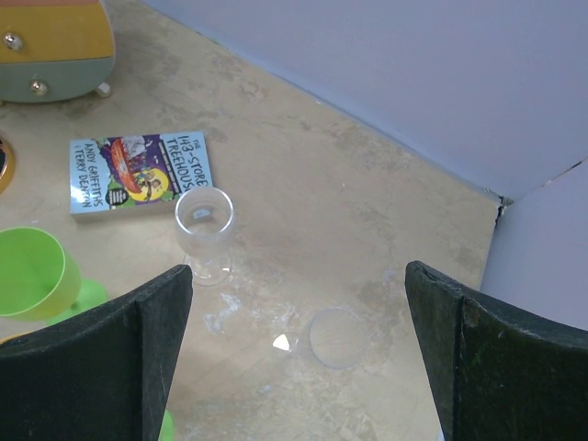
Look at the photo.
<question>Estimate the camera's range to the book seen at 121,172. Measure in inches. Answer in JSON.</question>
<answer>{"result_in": 21.2}</answer>
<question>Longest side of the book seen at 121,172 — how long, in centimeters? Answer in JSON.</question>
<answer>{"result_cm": 19.9}</answer>
